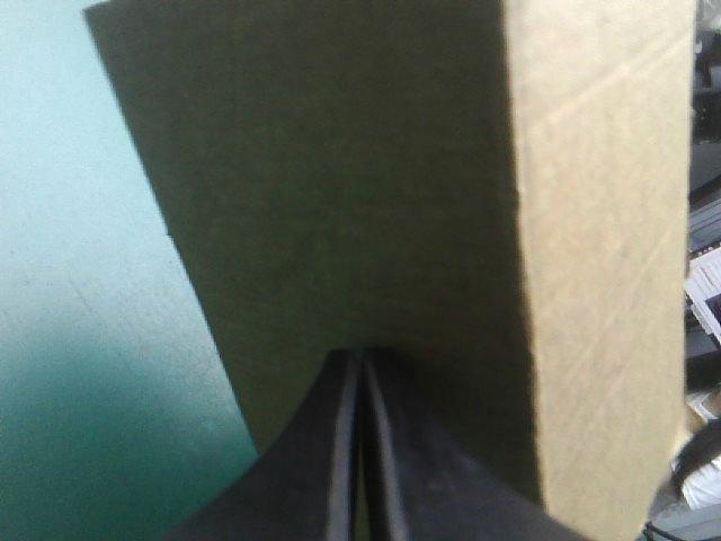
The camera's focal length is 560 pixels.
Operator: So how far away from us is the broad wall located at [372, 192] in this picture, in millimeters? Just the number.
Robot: 104
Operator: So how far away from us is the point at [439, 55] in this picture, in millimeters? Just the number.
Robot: 85
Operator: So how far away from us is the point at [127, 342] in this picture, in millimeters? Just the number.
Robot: 384
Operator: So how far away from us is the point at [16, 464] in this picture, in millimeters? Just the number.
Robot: 304
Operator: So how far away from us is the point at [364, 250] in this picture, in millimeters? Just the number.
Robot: 111
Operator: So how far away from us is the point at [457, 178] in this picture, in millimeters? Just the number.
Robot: 91
